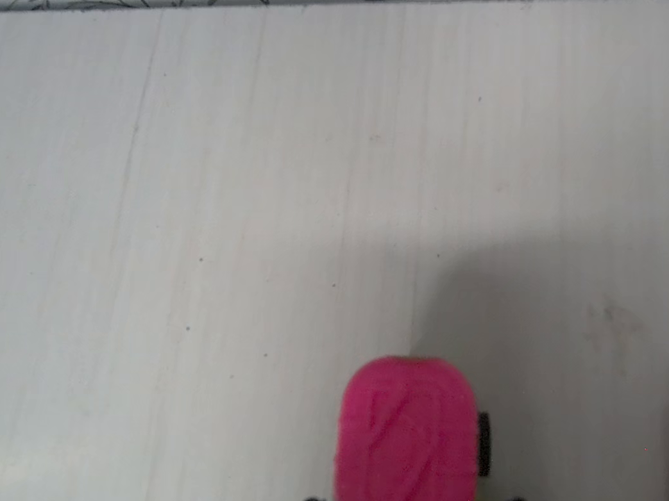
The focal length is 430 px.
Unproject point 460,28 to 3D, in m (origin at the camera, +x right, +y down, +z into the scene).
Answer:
(0.038, -0.061, 0.125)

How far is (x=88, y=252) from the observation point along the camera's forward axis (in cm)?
13.9

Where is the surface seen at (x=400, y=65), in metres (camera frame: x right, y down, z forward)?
(0.020, -0.051, 0.128)

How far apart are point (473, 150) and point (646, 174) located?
1.78 inches

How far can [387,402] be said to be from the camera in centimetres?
7.2

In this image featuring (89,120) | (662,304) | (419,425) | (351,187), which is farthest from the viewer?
(89,120)

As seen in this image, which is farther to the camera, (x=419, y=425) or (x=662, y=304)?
(x=662, y=304)

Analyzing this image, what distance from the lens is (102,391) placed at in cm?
12.6

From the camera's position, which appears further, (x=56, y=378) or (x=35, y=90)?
(x=35, y=90)

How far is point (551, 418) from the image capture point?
0.301 feet

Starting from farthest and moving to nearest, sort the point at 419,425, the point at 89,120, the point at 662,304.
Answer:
the point at 89,120, the point at 662,304, the point at 419,425

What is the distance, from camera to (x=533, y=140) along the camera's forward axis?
11.0 centimetres

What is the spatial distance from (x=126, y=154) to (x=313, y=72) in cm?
6.1

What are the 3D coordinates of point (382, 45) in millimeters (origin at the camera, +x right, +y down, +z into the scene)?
(15, -57, 131)

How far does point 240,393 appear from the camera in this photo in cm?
11.5

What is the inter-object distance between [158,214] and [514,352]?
0.345 ft

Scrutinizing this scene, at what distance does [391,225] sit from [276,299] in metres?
0.036

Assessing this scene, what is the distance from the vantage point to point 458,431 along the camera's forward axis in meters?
0.068

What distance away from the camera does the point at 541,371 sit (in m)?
0.095

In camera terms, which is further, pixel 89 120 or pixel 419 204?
pixel 89 120

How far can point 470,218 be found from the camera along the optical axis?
0.110m

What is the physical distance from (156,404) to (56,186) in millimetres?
72
